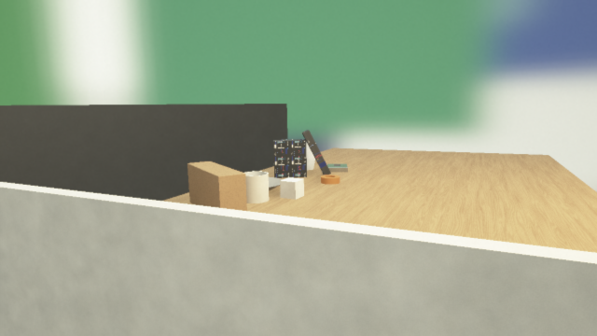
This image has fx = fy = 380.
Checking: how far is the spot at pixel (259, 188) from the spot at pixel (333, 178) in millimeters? 294
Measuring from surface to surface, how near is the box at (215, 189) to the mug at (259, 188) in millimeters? 16
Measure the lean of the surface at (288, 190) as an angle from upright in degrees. 0
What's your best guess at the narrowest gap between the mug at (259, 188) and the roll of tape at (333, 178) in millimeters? 233
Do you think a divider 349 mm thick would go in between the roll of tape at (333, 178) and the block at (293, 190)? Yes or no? no
